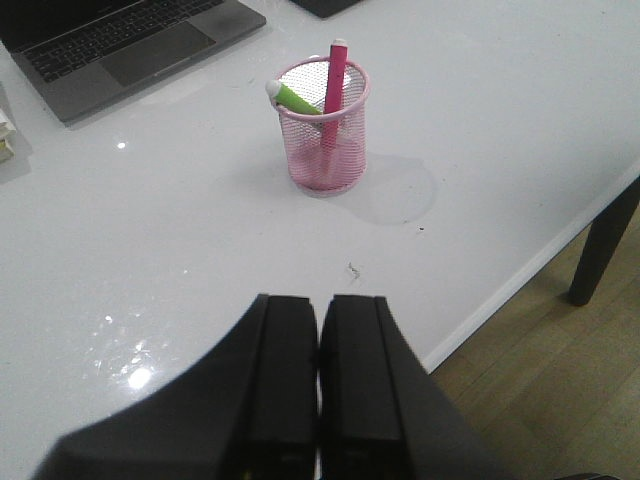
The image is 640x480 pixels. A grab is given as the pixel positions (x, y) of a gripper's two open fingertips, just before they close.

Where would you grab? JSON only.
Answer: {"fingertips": [[311, 92], [366, 134]]}

